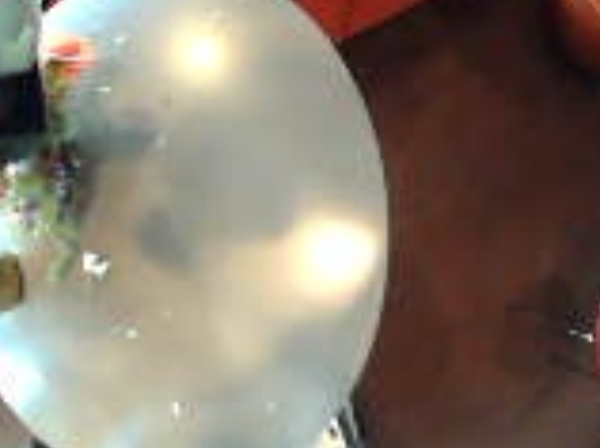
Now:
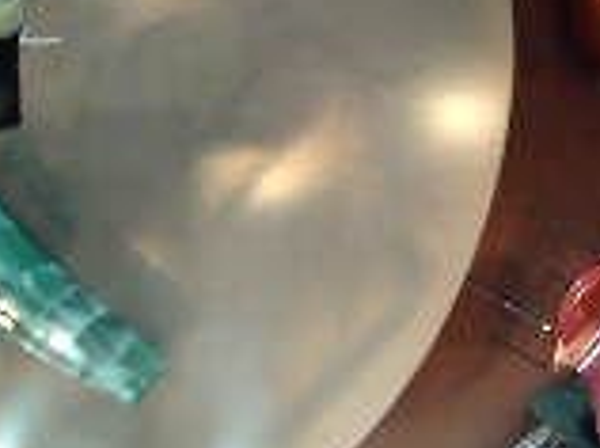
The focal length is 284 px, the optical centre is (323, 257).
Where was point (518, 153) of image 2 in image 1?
[539, 182]
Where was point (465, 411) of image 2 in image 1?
[539, 441]
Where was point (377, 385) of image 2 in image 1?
[354, 331]
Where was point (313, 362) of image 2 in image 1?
[323, 318]
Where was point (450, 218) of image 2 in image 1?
[365, 257]
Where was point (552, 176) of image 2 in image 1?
[580, 194]
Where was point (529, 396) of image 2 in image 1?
out of view
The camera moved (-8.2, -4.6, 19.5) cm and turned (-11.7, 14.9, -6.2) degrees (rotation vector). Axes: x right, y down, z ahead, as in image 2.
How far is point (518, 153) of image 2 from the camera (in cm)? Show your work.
Match in image 1: (539, 182)
Lens distortion: too large to triangulate
Depth ≈ 93.4 cm
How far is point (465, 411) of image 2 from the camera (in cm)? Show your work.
Match in image 1: (539, 441)
Lens distortion: too large to triangulate
Depth ≈ 148.2 cm
